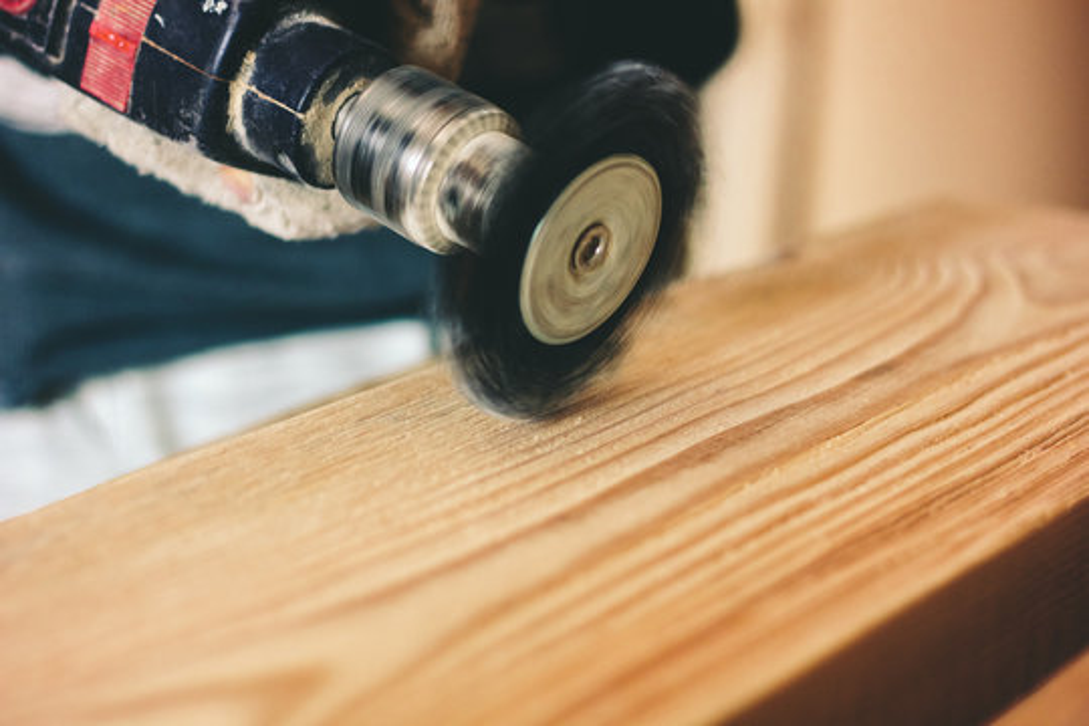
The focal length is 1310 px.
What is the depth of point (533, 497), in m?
0.35
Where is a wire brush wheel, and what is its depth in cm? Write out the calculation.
Location: (575, 243)
Opposite edges: (482, 404), (668, 73)
Apparent span = sqrt((668 - 482)^2 + (404 - 73)^2) = 380 px
Actual span: about 10.0 cm
Depth = focal length * actual span / apparent span = 1310 * 10.0 / 380 = 34.5 cm
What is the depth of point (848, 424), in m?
0.38
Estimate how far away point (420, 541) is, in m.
0.34
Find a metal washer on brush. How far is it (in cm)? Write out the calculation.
Location: (589, 249)
Opposite edges: (539, 339), (642, 160)
Apparent span = sqrt((642 - 539)^2 + (339 - 160)^2) = 207 px
Actual span: about 5.4 cm
Depth = focal length * actual span / apparent span = 1310 * 5.4 / 207 = 34.2 cm
